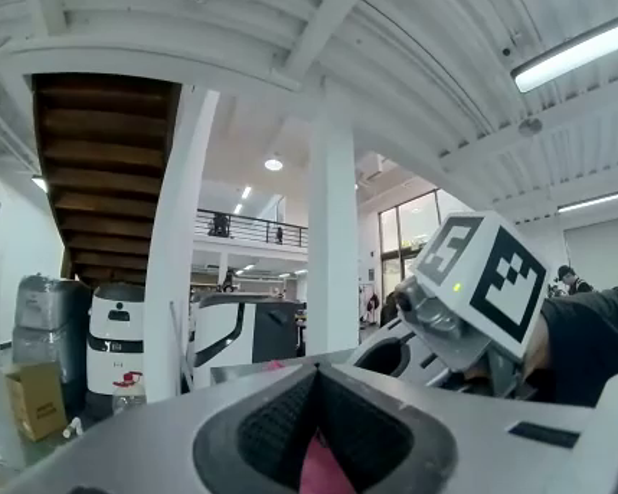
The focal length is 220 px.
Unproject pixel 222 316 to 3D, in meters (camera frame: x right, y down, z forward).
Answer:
(-0.558, 0.442, 1.311)

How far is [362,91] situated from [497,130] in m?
1.477

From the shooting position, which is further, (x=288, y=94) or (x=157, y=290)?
(x=288, y=94)

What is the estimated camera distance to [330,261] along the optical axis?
3.891ft

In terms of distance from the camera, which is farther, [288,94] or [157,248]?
[288,94]

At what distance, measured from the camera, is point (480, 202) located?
2841 mm

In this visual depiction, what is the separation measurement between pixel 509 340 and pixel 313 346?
49.26 inches

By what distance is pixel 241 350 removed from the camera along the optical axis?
130.0cm

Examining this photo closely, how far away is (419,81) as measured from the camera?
4.548ft

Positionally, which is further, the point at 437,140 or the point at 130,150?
the point at 437,140

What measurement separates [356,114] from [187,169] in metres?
1.315

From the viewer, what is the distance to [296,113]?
1514 mm

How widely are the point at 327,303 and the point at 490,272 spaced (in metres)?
1.075

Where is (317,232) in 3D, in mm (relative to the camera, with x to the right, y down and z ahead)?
(52, -88, 1318)

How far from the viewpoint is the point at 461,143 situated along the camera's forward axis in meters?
1.982

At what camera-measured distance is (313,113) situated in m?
1.509

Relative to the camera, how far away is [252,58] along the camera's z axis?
1.179 metres

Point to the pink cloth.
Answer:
[319, 468]
